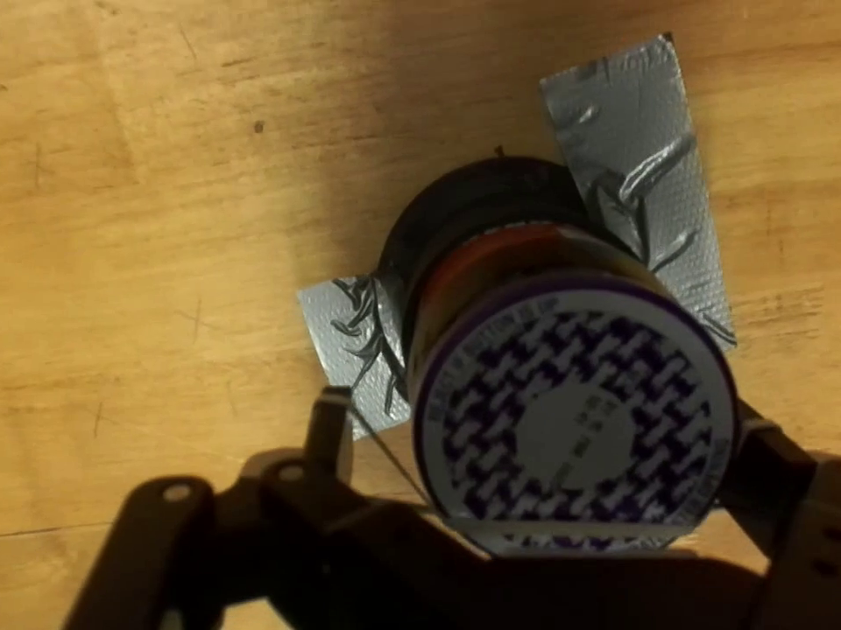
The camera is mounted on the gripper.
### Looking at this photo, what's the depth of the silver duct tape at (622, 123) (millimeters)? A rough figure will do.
241

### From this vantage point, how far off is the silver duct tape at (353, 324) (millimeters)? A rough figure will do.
268

